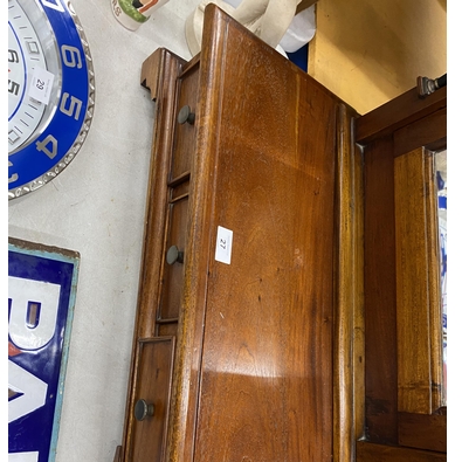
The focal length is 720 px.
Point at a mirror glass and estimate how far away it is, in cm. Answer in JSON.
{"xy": [442, 246], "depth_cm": 95.6}
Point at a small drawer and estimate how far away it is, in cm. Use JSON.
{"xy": [150, 411], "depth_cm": 85.4}
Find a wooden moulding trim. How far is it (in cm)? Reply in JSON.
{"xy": [192, 295], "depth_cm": 82.5}
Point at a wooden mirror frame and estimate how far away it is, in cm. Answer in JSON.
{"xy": [391, 294], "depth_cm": 98.7}
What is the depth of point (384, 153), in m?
1.037
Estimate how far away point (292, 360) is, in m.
0.927
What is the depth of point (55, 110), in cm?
91.4
